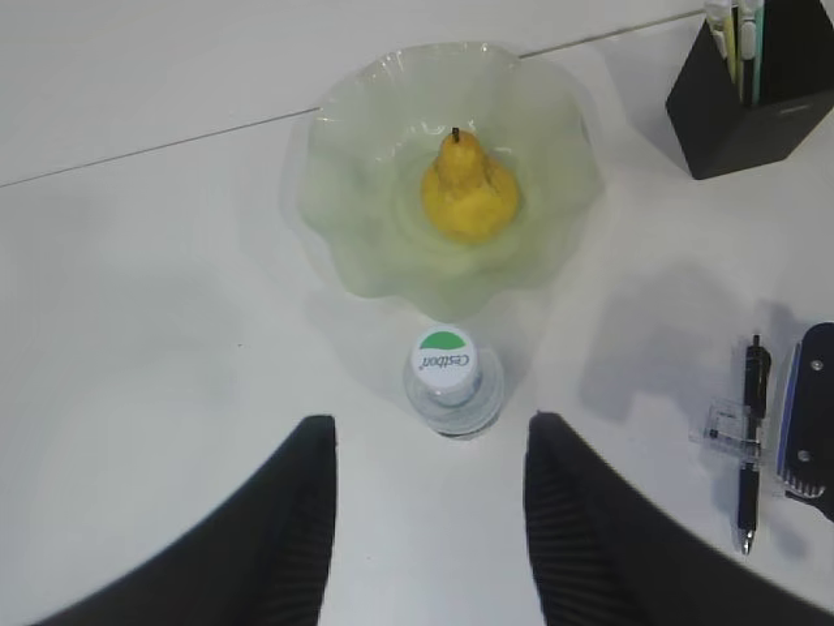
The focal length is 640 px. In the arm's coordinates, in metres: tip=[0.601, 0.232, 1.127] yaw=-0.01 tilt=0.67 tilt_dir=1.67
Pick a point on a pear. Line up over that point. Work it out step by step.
Pear: at (467, 196)
Where the gripper would land: (465, 481)
Offset right in the picture ~ 0.005 m
Offset up in the picture ~ 0.190 m
Picture right, in the arm's axes = (cos(yaw), sin(yaw)) = (cos(-0.01), sin(-0.01)) = (1.000, -0.010)
Picture up, in the arm's axes = (-sin(yaw), cos(yaw)) = (0.010, 1.000)
Move = offset right * picture right + offset up * picture up = 0.005 * (1.000, -0.010) + 0.190 * (0.010, 1.000) = (0.007, 0.190) m
New position = tip + move = (0.601, 0.232) + (0.007, 0.190) = (0.608, 0.422) m
Length of the move = sqrt(0.007**2 + 0.190**2) = 0.190 m
Lined up before the move (within 0.02 m)? 0.190 >= 0.02, so no
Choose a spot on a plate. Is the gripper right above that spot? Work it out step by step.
Plate: at (351, 222)
Where the gripper would land: (465, 481)
Offset right in the picture ~ -0.085 m
Offset up in the picture ~ 0.189 m
Picture right, in the arm's axes = (cos(yaw), sin(yaw)) = (cos(-0.01), sin(-0.01)) = (1.000, -0.010)
Picture up, in the arm's axes = (-sin(yaw), cos(yaw)) = (0.010, 1.000)
Move = offset right * picture right + offset up * picture up = -0.085 * (1.000, -0.010) + 0.189 * (0.010, 1.000) = (-0.083, 0.190) m
New position = tip + move = (0.601, 0.232) + (-0.083, 0.190) = (0.518, 0.422) m
Length of the move = sqrt((-0.083)**2 + 0.190**2) = 0.207 m
Lined up (within 0.02 m)? 0.207 >= 0.02, so no
